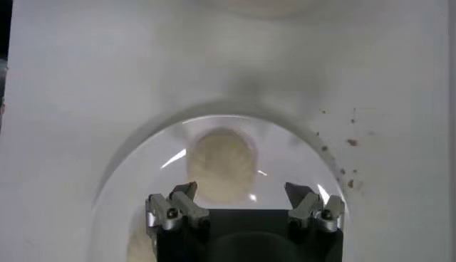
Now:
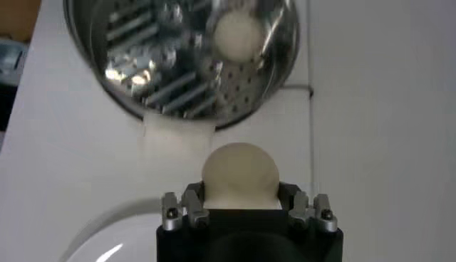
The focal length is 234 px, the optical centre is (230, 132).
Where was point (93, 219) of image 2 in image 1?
[145, 123]
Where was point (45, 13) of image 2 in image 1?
out of view
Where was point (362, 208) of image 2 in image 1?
out of view
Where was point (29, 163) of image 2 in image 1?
[50, 44]
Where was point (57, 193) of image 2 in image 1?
[92, 86]
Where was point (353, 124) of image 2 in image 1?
out of view
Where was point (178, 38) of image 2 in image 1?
out of view
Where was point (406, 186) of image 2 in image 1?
out of view
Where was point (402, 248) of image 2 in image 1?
out of view
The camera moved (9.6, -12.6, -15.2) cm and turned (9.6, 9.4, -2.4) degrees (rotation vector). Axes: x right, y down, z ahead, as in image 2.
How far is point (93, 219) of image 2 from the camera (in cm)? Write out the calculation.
In image 1: (145, 123)
Lens distortion: small
Corrected for the turn = (145, 123) rotated by (-9.6, -9.4, 2.4) degrees = (97, 159)
Shift in y = 159 − 219 = -60 px
Pixels from centre = 159 − 132 = 27 px
Depth = (focal length × move down − pixels from centre × move ahead) ÷ shift = (234 × (-12.6) − 27 × (-15.2)) ÷ (-60) = (-2948.4 − (-410.4)) ÷ (-60) = -2538 ÷ (-60) = 42.3 cm
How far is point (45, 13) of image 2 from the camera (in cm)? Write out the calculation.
In image 1: out of view, so can't triangulate
Estimated depth ≈ 46.4 cm
